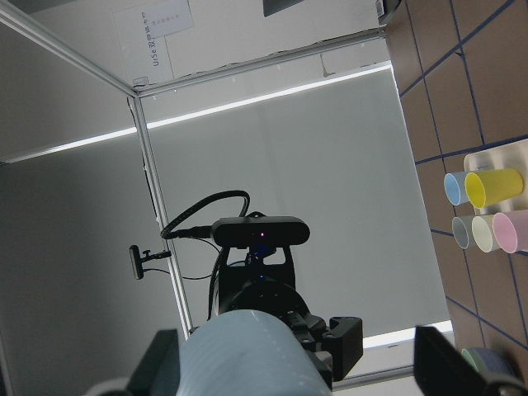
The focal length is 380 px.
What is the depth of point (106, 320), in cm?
262.8
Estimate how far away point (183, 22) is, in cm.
260.7
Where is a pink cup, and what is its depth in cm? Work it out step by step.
Pixel: (510, 224)
Endpoints: (510, 212), (510, 252)
Size in the image = 252 - 212 = 40 px
Physical size: about 7.5 cm
Depth = focal length * physical size / size in the image = 380 * 7.5 / 40 = 71.2 cm
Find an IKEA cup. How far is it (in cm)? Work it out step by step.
Pixel: (488, 187)
Endpoints: (490, 170), (499, 202)
Size in the image = sqrt((499 - 490)^2 + (202 - 170)^2) = 33 px
Physical size: about 6.5 cm
Depth = focal length * physical size / size in the image = 380 * 6.5 / 33 = 74.8 cm
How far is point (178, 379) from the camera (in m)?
0.145
